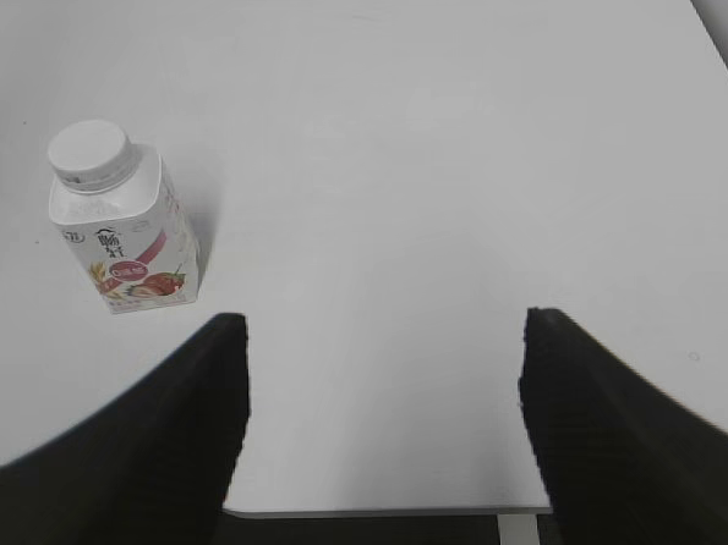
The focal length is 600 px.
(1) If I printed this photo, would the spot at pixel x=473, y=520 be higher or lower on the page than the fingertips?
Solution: lower
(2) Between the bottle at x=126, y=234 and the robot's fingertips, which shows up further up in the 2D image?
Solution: the bottle at x=126, y=234
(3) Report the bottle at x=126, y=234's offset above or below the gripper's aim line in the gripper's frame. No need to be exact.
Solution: down: 6 cm
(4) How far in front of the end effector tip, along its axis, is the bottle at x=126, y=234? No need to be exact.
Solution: 19 cm
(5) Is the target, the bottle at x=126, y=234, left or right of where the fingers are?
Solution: left
